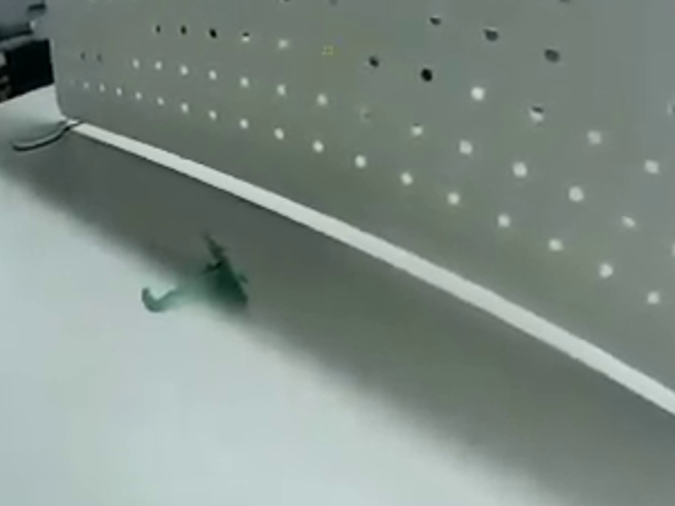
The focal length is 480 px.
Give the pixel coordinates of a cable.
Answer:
[43,136]

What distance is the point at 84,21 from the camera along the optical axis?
303 mm

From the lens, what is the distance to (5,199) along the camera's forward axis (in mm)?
276

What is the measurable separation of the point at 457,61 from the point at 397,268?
0.111 metres

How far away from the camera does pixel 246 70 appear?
0.247m

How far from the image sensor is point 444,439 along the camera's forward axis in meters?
0.165

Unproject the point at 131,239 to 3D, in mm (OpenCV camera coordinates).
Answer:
(-114, -10, 247)

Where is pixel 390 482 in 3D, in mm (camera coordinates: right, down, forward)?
(20, 77, 149)

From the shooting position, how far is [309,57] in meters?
0.223

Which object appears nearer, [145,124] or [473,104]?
[473,104]

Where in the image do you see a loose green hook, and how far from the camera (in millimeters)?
(232, 286), 222 millimeters

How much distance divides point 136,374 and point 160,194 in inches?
5.91

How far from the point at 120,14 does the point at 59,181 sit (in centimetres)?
12.9

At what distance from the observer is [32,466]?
129mm

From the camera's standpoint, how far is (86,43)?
0.313m

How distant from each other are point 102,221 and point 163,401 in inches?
5.65

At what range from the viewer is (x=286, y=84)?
238 mm

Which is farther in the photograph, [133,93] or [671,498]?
[133,93]
